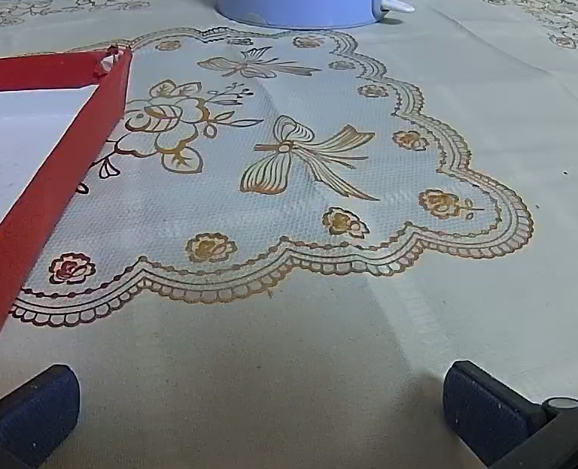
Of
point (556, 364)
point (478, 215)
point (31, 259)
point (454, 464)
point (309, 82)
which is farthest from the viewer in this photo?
point (309, 82)

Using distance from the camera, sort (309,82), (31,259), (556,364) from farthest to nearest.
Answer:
(309,82)
(31,259)
(556,364)

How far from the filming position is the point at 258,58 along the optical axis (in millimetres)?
358

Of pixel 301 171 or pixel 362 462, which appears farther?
pixel 301 171

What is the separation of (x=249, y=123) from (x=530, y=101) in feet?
0.581

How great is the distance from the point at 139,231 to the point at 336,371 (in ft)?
0.317

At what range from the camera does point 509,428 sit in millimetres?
99

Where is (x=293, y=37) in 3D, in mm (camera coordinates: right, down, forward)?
(4, -145, 398)

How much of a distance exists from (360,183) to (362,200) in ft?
0.041

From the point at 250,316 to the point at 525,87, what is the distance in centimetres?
26.1

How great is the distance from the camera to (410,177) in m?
0.247

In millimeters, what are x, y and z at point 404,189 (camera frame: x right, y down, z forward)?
(50, -20, 240)

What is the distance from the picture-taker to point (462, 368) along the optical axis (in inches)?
5.10

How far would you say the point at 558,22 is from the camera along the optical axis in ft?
1.600

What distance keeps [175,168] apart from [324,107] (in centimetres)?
9.2

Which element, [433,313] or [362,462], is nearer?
[362,462]

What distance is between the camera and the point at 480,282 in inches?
7.60

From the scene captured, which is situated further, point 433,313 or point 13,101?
point 13,101

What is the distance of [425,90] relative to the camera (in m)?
0.321

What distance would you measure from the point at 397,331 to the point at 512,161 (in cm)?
13.3

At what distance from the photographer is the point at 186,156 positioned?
10.09 inches

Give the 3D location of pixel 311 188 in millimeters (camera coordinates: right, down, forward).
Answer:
(9, -19, 236)

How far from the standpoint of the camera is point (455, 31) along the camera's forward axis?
42.7 centimetres
